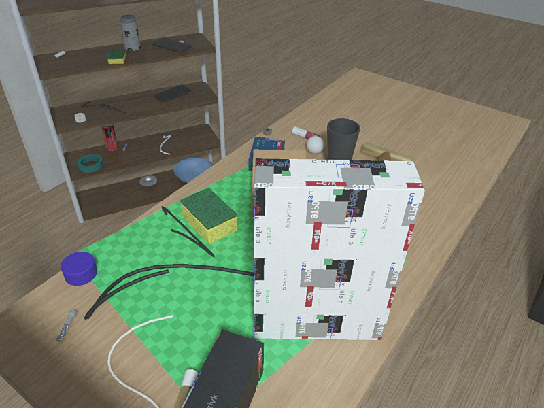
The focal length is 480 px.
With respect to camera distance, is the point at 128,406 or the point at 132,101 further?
the point at 132,101

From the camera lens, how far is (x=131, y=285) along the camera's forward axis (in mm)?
774

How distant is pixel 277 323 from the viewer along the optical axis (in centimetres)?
68.1

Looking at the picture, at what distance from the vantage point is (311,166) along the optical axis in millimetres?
555

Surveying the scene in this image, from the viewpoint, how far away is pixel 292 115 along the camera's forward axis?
1.21m

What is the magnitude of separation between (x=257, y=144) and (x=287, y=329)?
1.577 ft

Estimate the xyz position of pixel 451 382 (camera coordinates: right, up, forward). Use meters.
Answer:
(0.611, -0.606, 1.624)

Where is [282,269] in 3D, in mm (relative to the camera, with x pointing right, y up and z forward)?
(13, -84, 609)

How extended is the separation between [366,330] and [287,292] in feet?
0.48

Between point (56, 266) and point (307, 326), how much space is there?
161.0 centimetres

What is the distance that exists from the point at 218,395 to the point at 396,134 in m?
0.80

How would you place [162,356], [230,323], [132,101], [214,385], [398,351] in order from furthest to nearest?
[132,101] → [398,351] → [230,323] → [162,356] → [214,385]

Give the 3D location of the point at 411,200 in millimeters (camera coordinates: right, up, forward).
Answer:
(156, 4, 535)

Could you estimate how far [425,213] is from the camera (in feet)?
3.06

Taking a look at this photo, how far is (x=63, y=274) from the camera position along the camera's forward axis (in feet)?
2.51

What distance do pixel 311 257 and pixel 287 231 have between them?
0.177 feet

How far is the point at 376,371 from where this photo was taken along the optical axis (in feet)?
2.20

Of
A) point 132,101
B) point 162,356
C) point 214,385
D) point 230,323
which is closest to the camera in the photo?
point 214,385

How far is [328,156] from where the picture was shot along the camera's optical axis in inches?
39.67

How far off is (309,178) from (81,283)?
1.472 feet

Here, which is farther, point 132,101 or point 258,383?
point 132,101

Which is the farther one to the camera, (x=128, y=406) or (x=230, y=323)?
(x=230, y=323)

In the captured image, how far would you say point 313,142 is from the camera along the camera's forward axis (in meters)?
1.06
